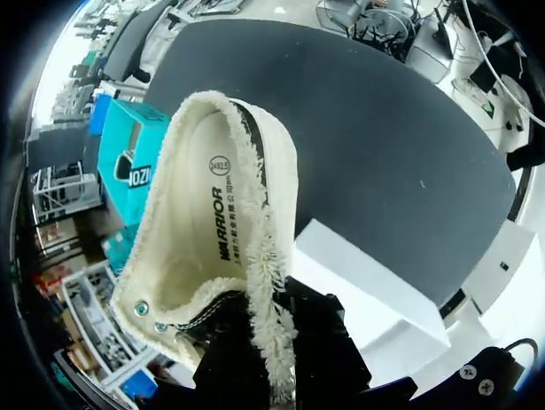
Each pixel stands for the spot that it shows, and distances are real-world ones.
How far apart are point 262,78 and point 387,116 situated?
0.897 ft

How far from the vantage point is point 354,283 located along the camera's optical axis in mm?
203

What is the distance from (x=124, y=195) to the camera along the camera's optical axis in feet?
1.577

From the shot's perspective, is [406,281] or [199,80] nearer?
[406,281]

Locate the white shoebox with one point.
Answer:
(363, 291)

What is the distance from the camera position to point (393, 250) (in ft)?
0.990

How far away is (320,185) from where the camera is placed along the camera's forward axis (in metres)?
0.345

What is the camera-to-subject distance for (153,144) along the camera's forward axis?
36.2 centimetres

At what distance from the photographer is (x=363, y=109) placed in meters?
0.285

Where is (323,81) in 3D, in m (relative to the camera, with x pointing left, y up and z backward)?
(-0.098, 0.246, -0.302)

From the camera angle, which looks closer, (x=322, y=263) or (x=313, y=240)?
(x=322, y=263)

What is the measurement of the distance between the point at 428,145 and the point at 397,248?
0.685 feet

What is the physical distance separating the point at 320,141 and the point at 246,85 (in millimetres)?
220

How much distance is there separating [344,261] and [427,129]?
0.958ft

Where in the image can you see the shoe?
(214, 234)

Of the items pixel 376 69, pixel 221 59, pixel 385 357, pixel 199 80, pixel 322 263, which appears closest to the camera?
pixel 322 263

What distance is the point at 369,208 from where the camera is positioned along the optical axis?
0.313m

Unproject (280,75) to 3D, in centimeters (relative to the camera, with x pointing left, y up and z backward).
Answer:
(-1.4, 27.7, -33.3)

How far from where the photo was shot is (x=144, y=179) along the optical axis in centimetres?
39.0
